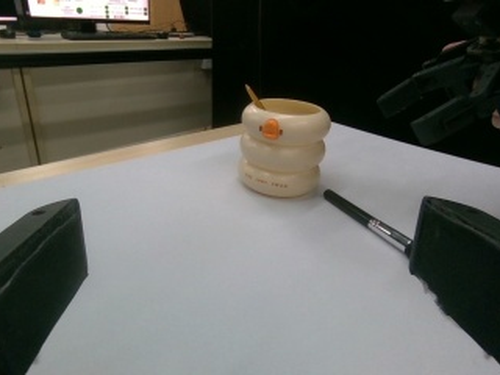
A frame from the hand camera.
* **estimated width of the cream holder near column 282, row 144:** 95 mm
